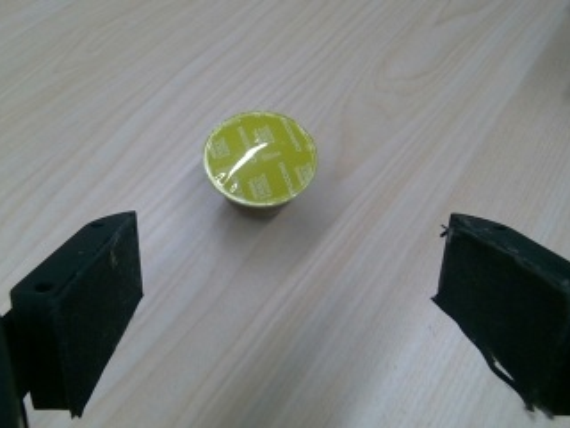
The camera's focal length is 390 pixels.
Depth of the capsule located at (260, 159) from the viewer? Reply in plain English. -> The estimated depth of the capsule located at (260, 159) from the camera is 17.8 centimetres.
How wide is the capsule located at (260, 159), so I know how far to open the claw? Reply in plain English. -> The real-world width of the capsule located at (260, 159) is close to 5.2 centimetres.
